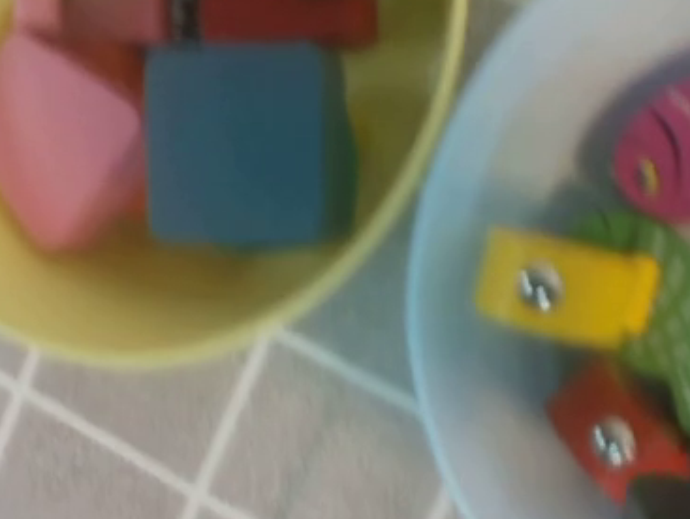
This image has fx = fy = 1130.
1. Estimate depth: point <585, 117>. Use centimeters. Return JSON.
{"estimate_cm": 19.5}
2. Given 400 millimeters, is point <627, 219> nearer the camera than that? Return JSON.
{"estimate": true}
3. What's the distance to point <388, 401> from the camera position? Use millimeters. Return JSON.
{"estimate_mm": 229}
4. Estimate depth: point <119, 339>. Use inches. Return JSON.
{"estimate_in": 8.0}
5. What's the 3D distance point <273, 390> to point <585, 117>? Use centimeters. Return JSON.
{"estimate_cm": 8.9}
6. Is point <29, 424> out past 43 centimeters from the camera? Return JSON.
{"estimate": false}
